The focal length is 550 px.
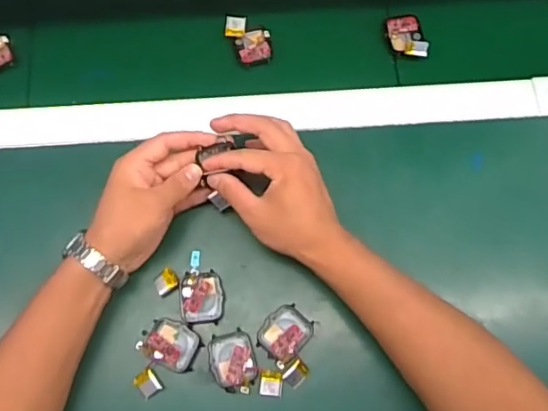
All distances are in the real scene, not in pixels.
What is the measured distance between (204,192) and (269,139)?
3.15 inches

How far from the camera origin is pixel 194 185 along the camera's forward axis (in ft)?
1.548

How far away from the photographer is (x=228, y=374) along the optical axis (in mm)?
463

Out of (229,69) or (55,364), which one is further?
(229,69)

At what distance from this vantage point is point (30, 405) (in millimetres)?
418

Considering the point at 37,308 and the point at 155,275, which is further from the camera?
the point at 155,275

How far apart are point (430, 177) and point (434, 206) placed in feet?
0.096

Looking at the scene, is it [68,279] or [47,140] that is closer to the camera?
[68,279]

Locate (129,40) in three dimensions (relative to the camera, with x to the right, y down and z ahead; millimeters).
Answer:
(-151, -172, 565)

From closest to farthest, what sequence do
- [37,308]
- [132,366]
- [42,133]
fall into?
[37,308], [132,366], [42,133]

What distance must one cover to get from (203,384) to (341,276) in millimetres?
157

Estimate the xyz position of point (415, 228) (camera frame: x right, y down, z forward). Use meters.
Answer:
(0.136, 0.022, 0.526)

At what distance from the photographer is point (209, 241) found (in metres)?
0.510

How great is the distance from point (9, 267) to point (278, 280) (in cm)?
26.2

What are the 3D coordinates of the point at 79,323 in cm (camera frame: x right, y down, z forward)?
(-15.9, 9.6, 44.2)

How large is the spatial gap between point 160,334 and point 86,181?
0.184 m

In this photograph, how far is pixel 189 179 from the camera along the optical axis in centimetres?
47.0

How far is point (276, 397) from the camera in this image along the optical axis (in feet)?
1.523

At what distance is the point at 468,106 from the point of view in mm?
548

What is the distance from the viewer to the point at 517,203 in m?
0.532

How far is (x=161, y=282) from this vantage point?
48.5cm

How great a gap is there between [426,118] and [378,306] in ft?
0.696

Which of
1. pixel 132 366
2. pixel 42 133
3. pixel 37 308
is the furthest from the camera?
pixel 42 133
